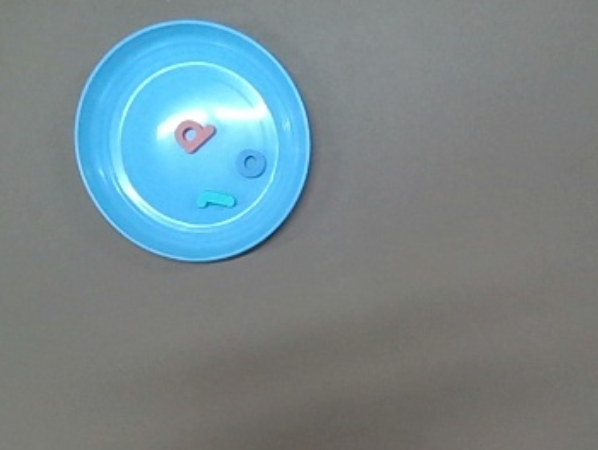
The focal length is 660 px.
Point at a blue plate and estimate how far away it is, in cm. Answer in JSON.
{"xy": [192, 122], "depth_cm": 57.1}
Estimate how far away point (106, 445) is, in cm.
63.2
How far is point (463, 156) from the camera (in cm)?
59.4
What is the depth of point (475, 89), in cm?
58.3
